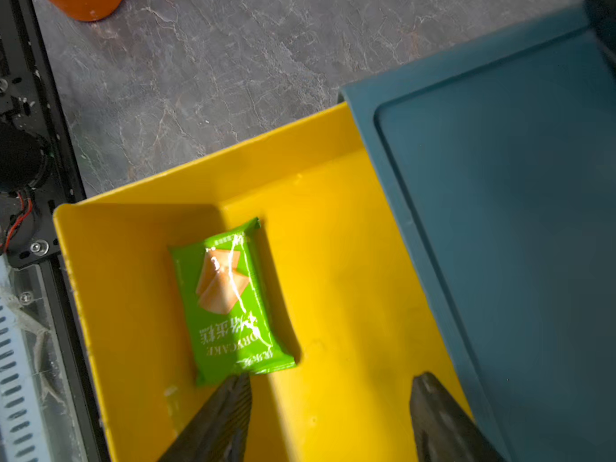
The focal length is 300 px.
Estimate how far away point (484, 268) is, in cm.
10.5
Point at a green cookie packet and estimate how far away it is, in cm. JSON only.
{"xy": [236, 346], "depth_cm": 15.7}
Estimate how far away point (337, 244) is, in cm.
17.1
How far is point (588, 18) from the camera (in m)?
0.116
